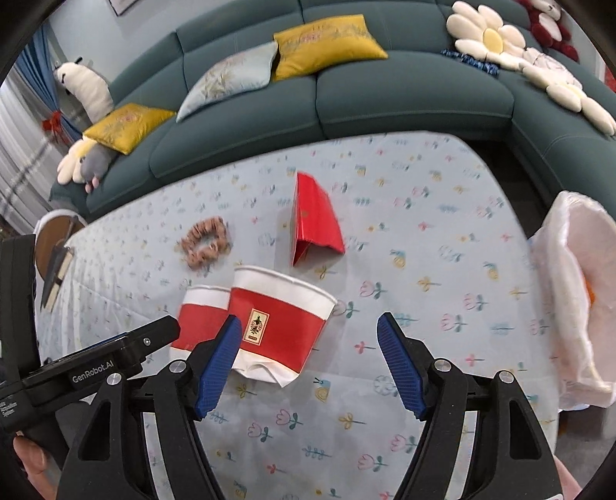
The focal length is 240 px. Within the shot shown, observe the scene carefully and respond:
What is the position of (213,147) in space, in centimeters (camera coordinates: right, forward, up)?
(-33.0, 71.2, 38.0)

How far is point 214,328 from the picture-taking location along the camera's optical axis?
0.191 meters

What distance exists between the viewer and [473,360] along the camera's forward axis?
0.149 metres

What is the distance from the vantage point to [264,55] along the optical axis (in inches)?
27.91

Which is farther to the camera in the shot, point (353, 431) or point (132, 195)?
point (132, 195)

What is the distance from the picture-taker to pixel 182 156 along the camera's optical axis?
2.417 ft

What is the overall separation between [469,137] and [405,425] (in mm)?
895

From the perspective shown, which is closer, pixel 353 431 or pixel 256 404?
pixel 353 431

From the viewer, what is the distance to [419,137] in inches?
11.83

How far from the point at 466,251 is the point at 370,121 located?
0.583 meters

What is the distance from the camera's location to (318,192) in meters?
0.249

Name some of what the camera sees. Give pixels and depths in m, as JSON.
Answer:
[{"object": "teal sofa", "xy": [385, 92], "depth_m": 0.547}]

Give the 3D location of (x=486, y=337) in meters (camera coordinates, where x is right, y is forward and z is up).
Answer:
(0.151, 0.155, -0.068)

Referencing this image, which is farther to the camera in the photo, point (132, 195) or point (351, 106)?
point (132, 195)

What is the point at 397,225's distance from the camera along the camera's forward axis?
0.235 m

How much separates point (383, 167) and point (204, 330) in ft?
0.911

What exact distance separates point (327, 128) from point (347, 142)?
403 mm

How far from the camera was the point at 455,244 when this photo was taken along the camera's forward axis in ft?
0.675
